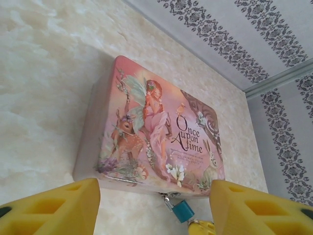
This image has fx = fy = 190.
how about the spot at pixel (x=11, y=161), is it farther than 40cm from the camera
No
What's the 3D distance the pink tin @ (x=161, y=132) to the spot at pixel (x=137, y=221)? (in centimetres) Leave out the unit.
14.6
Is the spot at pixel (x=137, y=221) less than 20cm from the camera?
No
